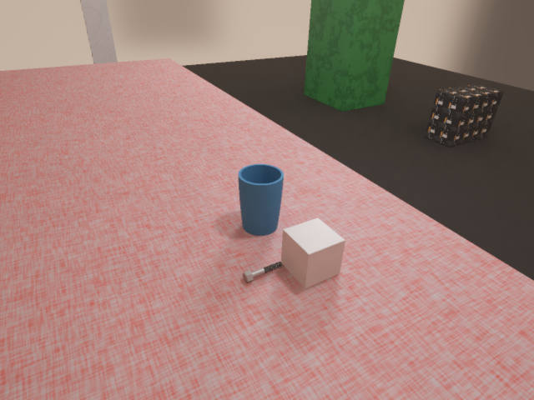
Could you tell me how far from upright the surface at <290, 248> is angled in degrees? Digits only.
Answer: 0
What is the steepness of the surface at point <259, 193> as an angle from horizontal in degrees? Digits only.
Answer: 88
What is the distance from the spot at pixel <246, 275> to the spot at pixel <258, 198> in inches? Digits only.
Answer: 4
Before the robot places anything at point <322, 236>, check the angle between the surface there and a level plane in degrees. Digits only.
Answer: 0
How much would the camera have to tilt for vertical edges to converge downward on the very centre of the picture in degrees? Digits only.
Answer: 58
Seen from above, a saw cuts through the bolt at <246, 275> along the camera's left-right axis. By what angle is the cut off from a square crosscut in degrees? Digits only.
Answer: 59
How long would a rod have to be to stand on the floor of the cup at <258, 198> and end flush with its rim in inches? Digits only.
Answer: 3
